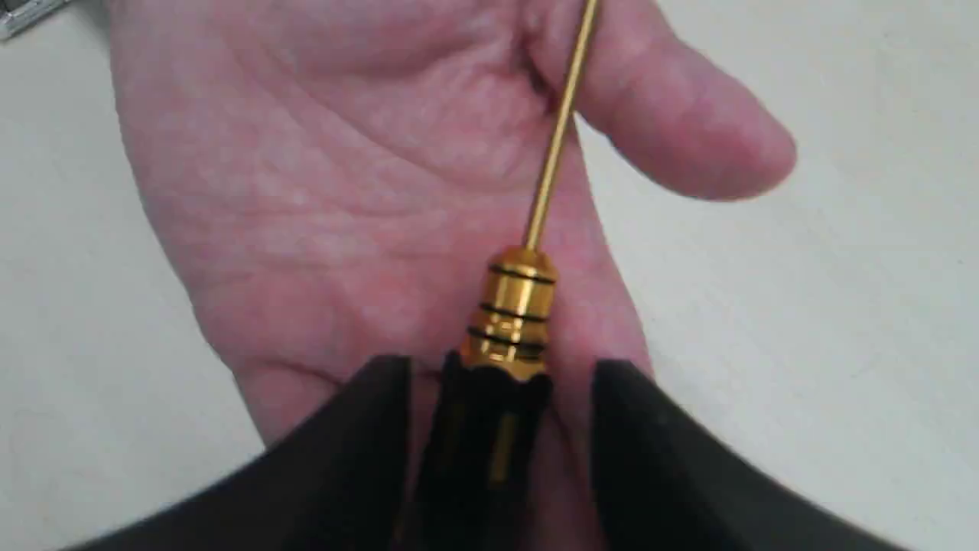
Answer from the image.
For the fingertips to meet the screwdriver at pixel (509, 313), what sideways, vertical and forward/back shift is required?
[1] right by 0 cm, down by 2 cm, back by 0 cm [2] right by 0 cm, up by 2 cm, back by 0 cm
2
